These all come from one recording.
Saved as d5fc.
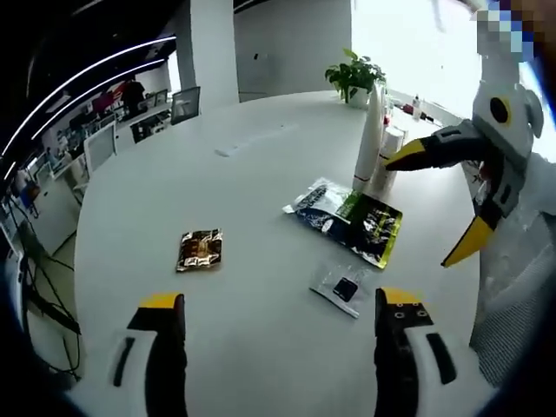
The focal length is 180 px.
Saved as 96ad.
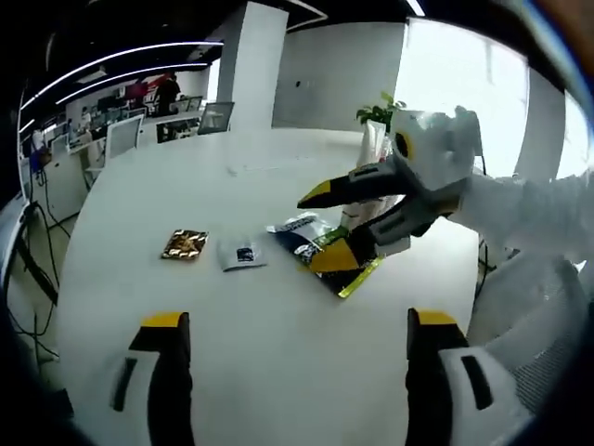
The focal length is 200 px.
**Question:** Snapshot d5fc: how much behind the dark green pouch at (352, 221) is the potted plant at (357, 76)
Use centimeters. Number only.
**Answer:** 47.7

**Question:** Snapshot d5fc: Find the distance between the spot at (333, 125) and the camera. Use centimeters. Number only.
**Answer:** 57.1

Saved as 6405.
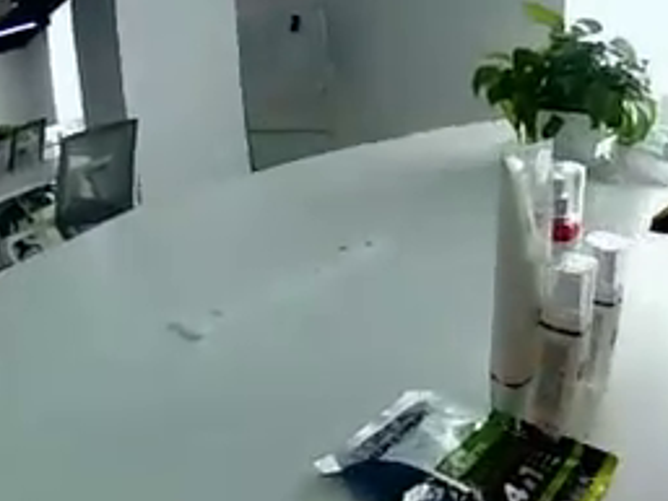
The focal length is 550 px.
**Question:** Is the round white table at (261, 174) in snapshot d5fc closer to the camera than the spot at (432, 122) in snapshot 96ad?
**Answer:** no

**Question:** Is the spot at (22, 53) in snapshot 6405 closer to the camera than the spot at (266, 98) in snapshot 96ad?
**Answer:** no

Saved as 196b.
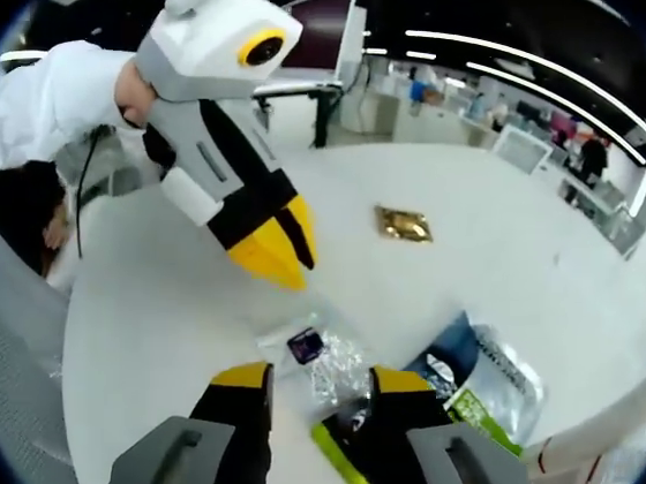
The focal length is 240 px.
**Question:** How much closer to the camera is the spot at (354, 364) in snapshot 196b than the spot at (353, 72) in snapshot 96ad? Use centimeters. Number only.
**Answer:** 199.6

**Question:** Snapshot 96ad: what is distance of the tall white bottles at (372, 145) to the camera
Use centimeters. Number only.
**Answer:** 24.6

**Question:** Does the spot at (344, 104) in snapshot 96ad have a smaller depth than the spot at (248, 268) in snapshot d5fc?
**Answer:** no

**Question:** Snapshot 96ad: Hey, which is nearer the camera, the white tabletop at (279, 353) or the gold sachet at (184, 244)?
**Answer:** white tabletop

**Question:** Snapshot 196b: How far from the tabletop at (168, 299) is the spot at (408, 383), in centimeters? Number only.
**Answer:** 18.0

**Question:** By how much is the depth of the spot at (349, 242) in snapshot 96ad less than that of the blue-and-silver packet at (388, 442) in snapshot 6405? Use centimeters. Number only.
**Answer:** 17.2

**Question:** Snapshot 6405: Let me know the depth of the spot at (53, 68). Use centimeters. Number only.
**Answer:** 459.2

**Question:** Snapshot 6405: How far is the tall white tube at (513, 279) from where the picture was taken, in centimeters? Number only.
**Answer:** 31.0

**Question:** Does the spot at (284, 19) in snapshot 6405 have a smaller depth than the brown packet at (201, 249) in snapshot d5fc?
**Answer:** no

